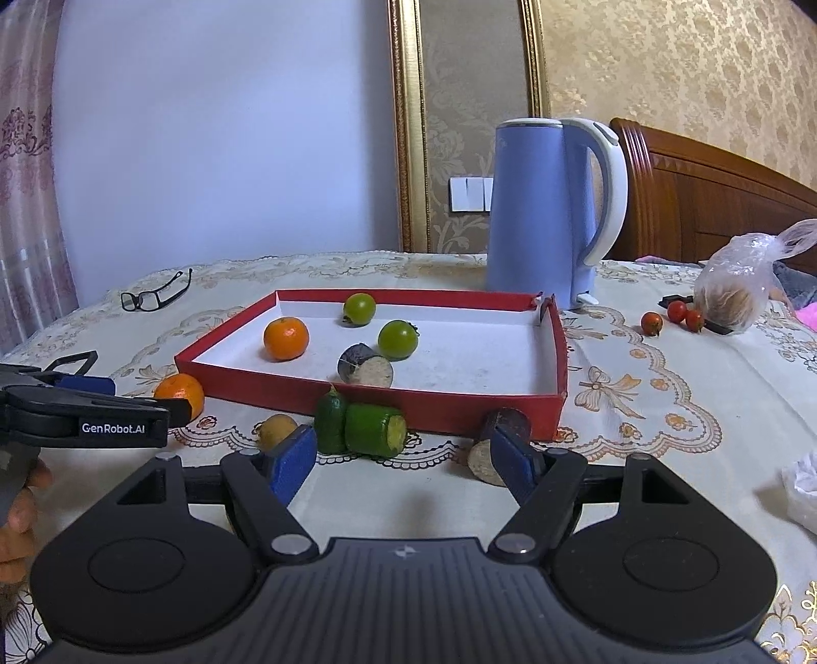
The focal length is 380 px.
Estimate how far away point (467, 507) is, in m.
0.191
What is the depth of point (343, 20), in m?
0.784
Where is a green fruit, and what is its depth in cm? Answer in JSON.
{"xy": [358, 310], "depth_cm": 40.2}
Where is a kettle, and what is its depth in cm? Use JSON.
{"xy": [546, 238], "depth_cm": 40.9}
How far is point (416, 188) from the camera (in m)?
0.903
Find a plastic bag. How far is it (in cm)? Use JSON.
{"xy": [721, 289], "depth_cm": 32.4}
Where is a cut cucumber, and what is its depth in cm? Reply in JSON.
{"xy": [376, 429], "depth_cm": 22.1}
